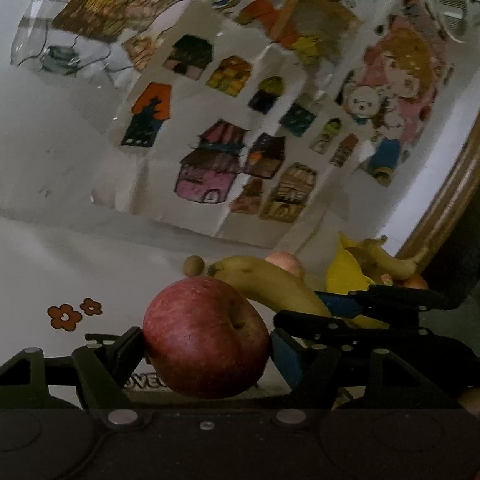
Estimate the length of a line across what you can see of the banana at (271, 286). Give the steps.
Physical size ≈ 3.0 cm
Opposite edges: (263, 304), (281, 268)
Size in pixels = √((281 − 263)² + (304 − 268)²) = 40 px
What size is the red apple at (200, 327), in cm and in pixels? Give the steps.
Physical size ≈ 6.3 cm
Opposite edges: (177, 281), (234, 394)
Size in pixels = √((234 − 177)² + (394 − 281)²) = 127 px
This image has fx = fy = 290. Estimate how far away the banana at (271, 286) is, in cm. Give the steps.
Distance = focal length × physical size ÷ size in pixels = 290 × 3.0 ÷ 40 = 21.8 cm
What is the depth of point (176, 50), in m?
0.238
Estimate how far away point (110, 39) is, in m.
0.210
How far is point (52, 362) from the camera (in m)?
0.090
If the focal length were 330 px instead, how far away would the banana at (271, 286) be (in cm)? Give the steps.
Distance = focal length × physical size ÷ size in pixels = 330 × 3.0 ÷ 40 = 24.8 cm
